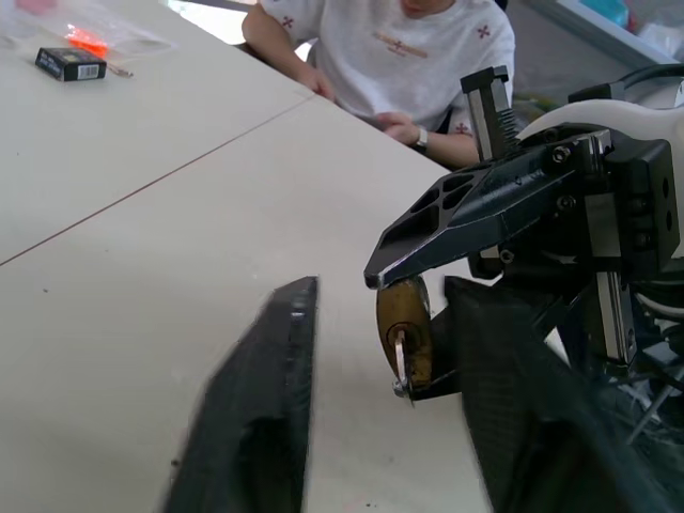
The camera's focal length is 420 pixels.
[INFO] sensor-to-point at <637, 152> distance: 116 millimetres.
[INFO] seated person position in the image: <397, 53>
